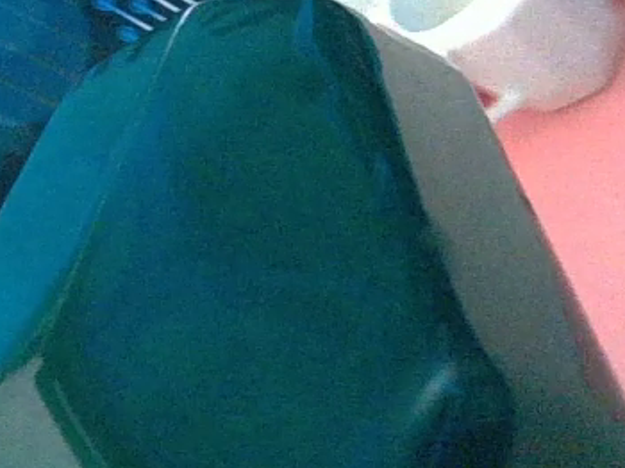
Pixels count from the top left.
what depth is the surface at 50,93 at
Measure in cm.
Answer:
73.0 cm
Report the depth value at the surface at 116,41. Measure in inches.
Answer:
30.3 in
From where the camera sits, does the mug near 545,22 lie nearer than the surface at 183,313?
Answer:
No
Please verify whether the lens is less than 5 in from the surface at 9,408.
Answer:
Yes
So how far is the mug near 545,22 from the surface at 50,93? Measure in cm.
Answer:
56.4 cm
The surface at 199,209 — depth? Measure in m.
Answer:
0.073 m
